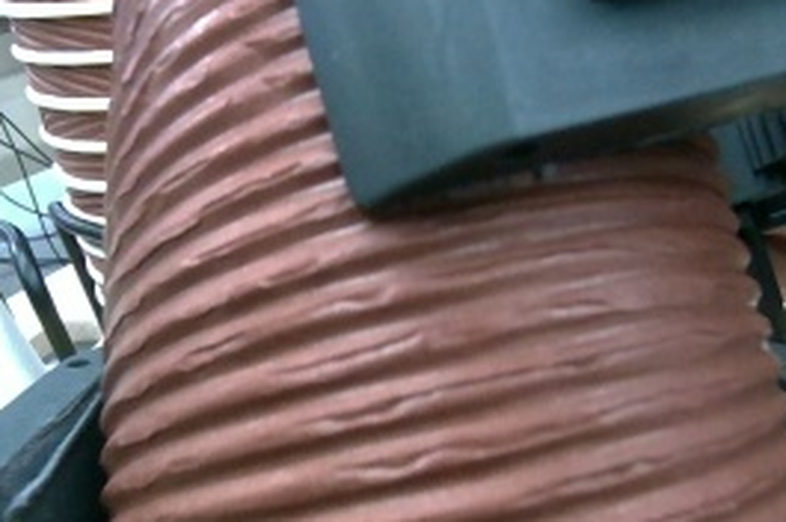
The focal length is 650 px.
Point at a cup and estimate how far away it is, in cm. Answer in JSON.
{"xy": [443, 410], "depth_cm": 5.0}
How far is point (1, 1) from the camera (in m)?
0.209
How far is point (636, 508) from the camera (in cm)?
5.0
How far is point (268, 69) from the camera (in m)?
0.055
